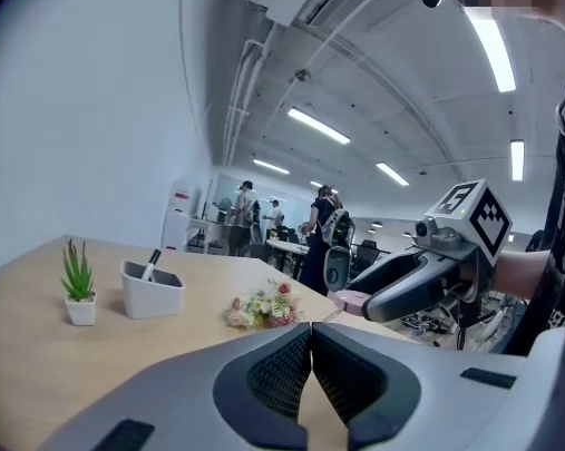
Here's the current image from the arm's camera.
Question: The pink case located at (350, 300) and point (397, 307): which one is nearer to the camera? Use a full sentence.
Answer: In the comparison between the pink case located at (350, 300) and point (397, 307), the closer to the camera is point (397, 307).

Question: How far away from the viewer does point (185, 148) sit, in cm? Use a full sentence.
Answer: From the viewpoint of this photo, point (185, 148) is 231.3 cm away.

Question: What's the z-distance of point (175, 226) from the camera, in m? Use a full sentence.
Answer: Point (175, 226) lies at roughly 2.282 m from the camera.

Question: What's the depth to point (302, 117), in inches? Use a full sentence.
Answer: From the viewpoint of this photo, point (302, 117) is 104.2 in away.

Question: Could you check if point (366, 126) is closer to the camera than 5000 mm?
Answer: yes

